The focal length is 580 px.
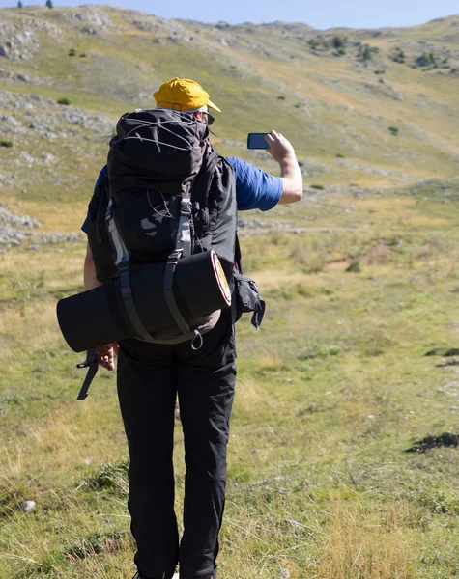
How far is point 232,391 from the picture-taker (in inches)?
93.4

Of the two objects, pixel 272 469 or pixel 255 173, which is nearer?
pixel 255 173

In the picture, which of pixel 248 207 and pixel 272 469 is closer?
pixel 248 207

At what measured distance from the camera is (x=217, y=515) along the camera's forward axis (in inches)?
93.3

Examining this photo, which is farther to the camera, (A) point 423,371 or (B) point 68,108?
(B) point 68,108

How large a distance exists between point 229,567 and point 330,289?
10655 mm

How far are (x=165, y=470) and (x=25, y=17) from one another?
250ft

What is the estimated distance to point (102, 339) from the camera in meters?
2.18

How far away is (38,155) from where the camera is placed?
35406mm

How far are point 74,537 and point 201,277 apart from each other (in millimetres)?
1904

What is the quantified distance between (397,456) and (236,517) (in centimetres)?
167

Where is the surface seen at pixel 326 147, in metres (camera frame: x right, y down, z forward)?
(9.20, -13.57, 55.53)

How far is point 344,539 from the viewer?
8.68 feet

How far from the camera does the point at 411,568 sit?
2518 mm

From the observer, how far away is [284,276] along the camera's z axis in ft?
49.5

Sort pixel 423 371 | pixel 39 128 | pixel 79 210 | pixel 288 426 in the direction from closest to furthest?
pixel 288 426, pixel 423 371, pixel 79 210, pixel 39 128

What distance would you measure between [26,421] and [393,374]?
424 cm

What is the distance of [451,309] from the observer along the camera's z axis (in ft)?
34.8

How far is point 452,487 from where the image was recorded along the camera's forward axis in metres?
3.53

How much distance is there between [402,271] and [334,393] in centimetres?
907

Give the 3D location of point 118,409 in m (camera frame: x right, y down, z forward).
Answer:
(-1.19, 1.29, 6.23)

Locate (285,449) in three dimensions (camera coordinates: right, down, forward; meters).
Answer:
(0.47, 1.33, 4.84)

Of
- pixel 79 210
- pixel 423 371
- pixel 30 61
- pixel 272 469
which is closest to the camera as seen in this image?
pixel 272 469
